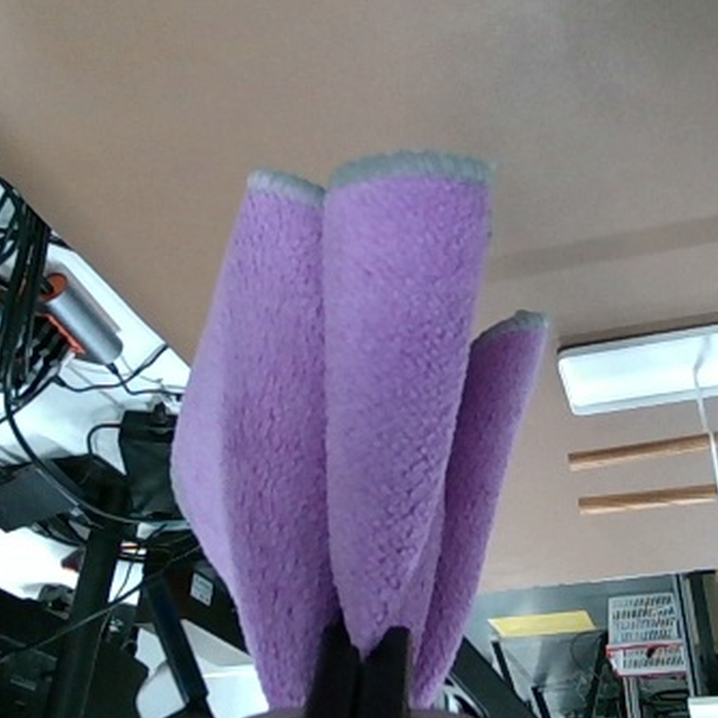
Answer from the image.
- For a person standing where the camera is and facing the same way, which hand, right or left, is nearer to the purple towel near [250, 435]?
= left
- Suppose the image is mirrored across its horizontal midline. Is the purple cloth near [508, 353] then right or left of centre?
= right
